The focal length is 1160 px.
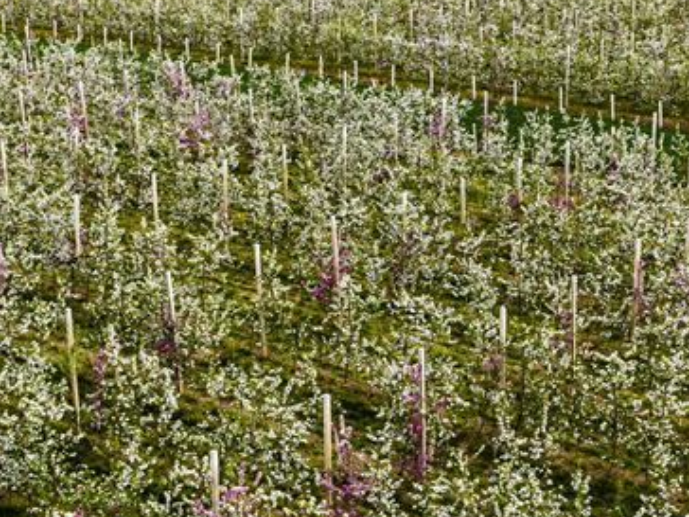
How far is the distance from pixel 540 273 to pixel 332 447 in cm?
779

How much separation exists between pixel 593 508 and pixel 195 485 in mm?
7004

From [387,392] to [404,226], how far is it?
7538 mm

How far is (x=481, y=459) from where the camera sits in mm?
21568

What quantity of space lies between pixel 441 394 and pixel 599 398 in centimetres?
314

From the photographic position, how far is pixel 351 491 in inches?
715

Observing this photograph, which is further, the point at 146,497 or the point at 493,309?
the point at 493,309

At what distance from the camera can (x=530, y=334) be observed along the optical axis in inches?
944

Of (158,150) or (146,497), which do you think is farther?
(158,150)

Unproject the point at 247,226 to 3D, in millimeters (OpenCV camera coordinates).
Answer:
(-2698, -914, 32841)

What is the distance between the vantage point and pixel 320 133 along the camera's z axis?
124ft

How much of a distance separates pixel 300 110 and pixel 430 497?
2378 cm

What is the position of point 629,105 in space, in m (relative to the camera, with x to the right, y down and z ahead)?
(11.17, -6.01, 44.59)

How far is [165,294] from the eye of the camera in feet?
78.1

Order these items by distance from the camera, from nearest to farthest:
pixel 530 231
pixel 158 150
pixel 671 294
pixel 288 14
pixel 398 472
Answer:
pixel 398 472 → pixel 671 294 → pixel 530 231 → pixel 158 150 → pixel 288 14

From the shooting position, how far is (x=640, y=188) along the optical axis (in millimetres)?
29336

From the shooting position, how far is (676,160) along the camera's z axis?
3744cm

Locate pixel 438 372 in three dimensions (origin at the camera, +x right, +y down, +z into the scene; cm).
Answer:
(169, 203, 2074)

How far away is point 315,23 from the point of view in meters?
55.2

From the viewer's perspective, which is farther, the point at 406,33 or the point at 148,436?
the point at 406,33

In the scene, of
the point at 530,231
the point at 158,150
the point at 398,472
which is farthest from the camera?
the point at 158,150

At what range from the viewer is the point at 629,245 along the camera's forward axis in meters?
27.0

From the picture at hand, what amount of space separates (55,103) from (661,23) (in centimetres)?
3075
